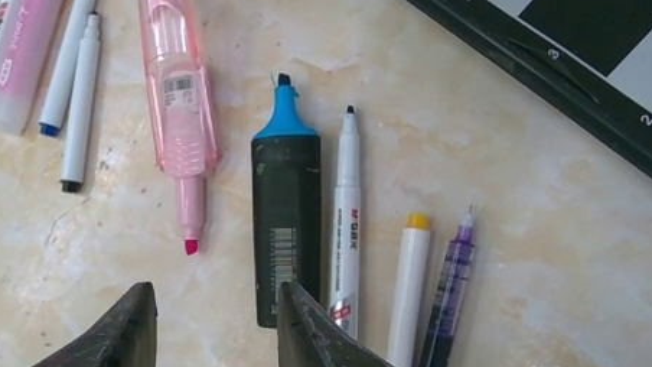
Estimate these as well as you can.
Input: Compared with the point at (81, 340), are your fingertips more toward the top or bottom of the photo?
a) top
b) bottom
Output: a
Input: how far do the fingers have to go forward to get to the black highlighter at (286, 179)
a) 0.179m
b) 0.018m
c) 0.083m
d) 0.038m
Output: c
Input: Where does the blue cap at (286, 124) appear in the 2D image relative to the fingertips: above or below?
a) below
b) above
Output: b
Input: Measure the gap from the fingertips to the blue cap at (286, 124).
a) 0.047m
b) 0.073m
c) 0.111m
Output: c
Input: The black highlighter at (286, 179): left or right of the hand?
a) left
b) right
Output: b
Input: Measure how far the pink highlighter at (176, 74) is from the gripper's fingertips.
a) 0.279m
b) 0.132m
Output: b
